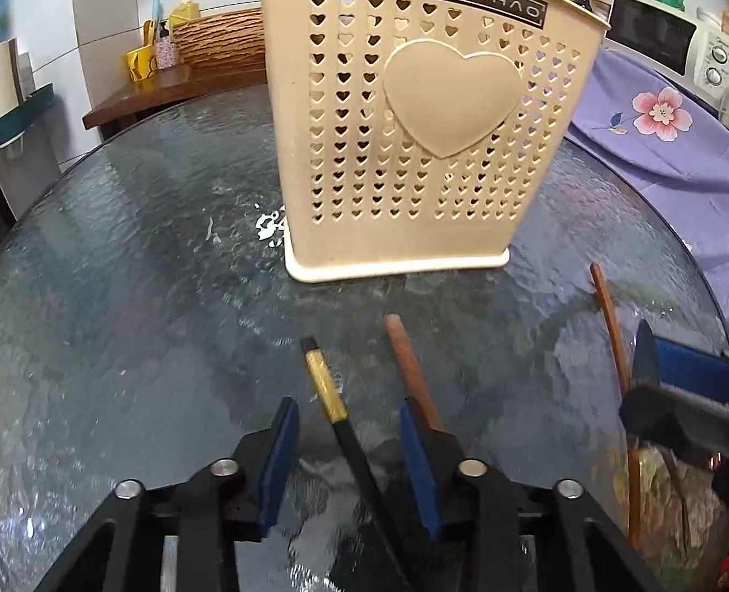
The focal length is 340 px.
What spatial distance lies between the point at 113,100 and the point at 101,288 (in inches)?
29.17

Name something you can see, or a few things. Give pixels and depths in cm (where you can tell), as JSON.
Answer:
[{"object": "black gold-banded chopstick", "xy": [335, 416], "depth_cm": 12.7}, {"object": "round textured glass table", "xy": [106, 257]}, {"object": "brown chopstick", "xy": [408, 370], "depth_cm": 14.1}]

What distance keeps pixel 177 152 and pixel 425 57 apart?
11.31 inches

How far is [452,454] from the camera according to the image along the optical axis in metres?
0.083

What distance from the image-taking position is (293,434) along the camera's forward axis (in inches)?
4.06

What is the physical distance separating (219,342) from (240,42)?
70.0 cm

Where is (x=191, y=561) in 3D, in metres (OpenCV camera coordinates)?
(-0.032, 0.049, 0.041)

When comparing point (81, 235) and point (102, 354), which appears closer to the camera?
point (102, 354)

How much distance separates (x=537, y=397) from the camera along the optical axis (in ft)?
0.455

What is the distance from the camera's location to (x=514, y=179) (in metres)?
0.146

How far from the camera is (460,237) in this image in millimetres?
171

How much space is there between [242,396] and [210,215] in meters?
0.136

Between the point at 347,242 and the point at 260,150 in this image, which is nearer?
the point at 347,242

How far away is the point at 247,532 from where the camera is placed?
59mm

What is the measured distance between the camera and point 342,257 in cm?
16.7

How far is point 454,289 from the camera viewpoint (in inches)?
6.99

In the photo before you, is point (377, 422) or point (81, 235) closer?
point (377, 422)

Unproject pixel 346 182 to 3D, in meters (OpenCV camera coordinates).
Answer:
(-0.007, -0.047, 0.133)
